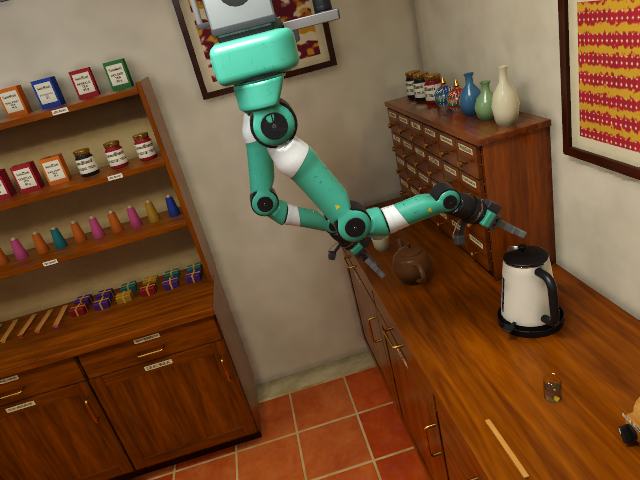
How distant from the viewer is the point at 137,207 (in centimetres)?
240.8

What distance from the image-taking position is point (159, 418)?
231.1 cm

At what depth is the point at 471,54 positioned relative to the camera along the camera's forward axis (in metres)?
1.898

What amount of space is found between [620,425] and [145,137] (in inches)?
76.29

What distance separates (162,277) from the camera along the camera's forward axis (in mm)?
2535

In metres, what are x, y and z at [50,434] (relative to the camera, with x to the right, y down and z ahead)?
(-1.190, 0.859, 2.240)

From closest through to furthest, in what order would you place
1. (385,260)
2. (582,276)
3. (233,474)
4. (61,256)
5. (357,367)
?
(582,276) < (385,260) < (61,256) < (233,474) < (357,367)

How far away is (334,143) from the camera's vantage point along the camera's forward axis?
2.471 metres

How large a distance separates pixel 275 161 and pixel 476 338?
794mm

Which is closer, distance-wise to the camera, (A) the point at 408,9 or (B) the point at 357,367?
(A) the point at 408,9

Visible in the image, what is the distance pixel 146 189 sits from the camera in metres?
2.384

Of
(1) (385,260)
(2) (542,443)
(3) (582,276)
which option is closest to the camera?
(2) (542,443)

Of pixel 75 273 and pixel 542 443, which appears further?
pixel 75 273

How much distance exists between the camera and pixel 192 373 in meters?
2.254

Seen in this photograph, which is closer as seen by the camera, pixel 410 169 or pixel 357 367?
pixel 410 169

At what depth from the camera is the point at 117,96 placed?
1.982m

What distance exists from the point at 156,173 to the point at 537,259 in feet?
5.636

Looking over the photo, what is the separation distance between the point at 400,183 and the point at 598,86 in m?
1.271

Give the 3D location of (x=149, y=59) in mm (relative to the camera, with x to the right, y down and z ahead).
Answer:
(-736, -779, 2190)

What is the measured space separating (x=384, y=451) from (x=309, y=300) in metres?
0.863

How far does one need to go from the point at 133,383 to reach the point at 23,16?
5.207 feet

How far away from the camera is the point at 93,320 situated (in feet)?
7.485

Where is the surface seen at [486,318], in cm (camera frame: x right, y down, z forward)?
(50.6, 23.9, 154.3)
